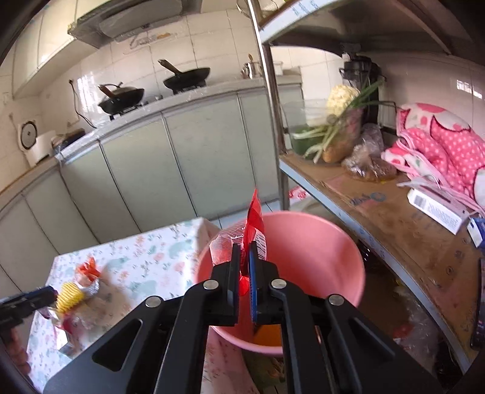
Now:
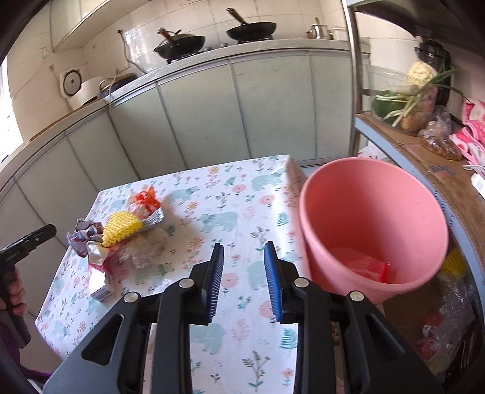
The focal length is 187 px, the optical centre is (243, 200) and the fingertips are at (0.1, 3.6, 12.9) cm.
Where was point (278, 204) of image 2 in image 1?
[187, 271]
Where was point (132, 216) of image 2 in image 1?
[75, 288]
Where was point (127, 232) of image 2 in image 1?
[73, 301]
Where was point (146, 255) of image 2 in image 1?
[90, 319]
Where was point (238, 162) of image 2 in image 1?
[159, 231]
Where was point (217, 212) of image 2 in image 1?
[142, 281]
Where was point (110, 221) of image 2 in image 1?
[61, 291]
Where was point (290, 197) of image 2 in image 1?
[196, 263]
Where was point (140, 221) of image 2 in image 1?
[82, 292]
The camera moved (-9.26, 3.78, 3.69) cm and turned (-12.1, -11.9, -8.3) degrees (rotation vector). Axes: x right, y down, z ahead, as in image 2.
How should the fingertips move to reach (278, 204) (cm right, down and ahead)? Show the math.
Match in image 1: (187, 271)
Lens distortion: too large to triangulate
Estimated depth ≈ 27.3 cm
Right of the camera = (x - centre x) * depth / focal length = (278 - 243) * 27.3 / 187 = 5.1 cm
Down from the camera = (y - centre y) * depth / focal length = (204 - 200) * 27.3 / 187 = 0.6 cm
Offset = (right, down, depth) - fingertips = (5.1, 0.6, 27.3) - (0.1, 3.6, 12.9) = (5.0, -3.0, 14.4) cm
Between the fingers? no
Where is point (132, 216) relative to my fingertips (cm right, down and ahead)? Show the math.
Match in image 1: (75, 288)
Lens distortion: too large to triangulate
Estimated depth ≈ 23.0 cm
Right of the camera ≈ -15.6 cm
Down from the camera ≈ 2.4 cm
Offset = (right, down, depth) - fingertips = (-15.6, 2.4, 23.0) - (0.1, 3.6, 12.9) = (-15.7, -1.2, 10.1) cm
Between the fingers? no
